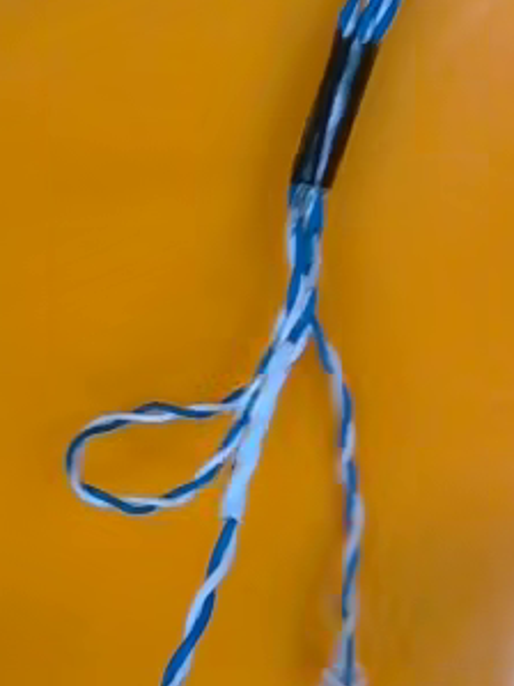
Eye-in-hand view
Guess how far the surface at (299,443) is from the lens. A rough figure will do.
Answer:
Approximately 14 centimetres
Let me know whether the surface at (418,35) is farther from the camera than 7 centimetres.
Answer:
Yes
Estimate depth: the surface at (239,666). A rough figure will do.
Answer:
Approximately 15 centimetres
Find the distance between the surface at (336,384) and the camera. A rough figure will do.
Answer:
Approximately 14 centimetres
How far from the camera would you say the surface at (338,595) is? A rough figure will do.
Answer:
Approximately 15 centimetres
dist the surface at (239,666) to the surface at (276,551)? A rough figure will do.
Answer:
Approximately 2 centimetres
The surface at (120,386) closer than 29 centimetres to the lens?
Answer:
Yes
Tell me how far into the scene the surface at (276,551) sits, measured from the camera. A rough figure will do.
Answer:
Approximately 14 centimetres
